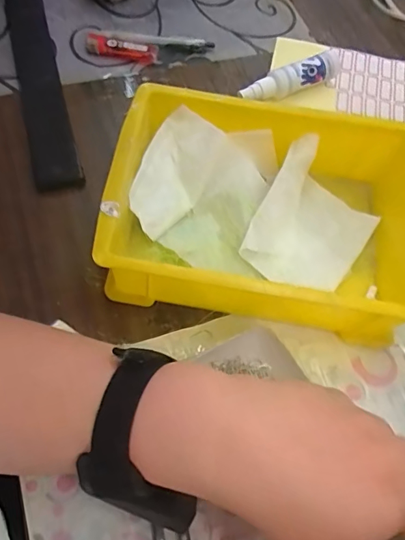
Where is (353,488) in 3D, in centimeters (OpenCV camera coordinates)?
(6.6, 9.7, 22.0)

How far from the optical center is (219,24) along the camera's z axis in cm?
55.1

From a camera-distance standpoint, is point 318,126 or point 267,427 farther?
point 318,126

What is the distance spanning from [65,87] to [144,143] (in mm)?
164

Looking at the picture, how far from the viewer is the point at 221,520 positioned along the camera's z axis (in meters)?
0.32

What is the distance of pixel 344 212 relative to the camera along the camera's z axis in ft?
1.40

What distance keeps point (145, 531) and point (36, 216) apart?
25.8cm

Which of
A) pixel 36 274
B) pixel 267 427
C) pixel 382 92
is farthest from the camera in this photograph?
pixel 382 92

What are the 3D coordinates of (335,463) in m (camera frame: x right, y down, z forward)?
(0.059, 0.087, 0.222)

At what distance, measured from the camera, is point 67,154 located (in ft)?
1.38

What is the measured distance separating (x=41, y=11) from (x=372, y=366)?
505mm

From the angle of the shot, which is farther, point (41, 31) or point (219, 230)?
point (41, 31)

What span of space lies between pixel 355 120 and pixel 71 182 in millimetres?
250

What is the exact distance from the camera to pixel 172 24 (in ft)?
1.76

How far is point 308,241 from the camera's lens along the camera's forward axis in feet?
1.35

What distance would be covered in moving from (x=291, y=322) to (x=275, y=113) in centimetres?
17.6

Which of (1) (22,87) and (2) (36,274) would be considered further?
(1) (22,87)

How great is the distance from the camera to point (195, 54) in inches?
20.32

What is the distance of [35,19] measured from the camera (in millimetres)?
503

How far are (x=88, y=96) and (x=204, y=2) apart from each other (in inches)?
8.39

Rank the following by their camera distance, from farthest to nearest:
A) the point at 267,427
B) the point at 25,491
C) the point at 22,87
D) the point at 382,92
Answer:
1. the point at 382,92
2. the point at 22,87
3. the point at 25,491
4. the point at 267,427

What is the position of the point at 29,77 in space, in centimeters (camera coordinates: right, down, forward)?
(-18.3, -20.4, 47.0)

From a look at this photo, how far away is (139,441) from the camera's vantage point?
22.7cm
